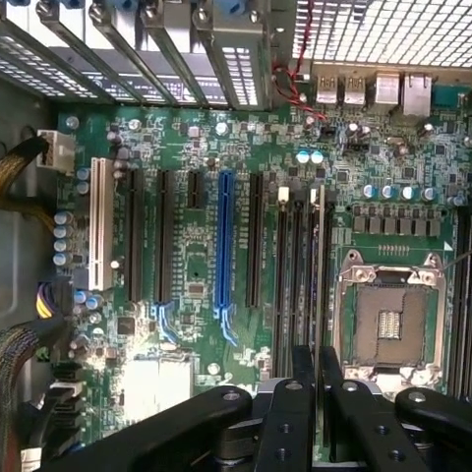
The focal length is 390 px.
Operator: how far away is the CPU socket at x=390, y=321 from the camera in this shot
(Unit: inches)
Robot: I'd estimate 10.6 inches.
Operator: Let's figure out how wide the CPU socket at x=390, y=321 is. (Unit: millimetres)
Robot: Something like 48 millimetres.
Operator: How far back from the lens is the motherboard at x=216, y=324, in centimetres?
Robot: Looks like 26.8 centimetres.
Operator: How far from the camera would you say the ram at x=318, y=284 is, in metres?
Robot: Estimated at 0.262 metres.
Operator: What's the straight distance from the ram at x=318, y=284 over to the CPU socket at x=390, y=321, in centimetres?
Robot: approx 5.8 centimetres
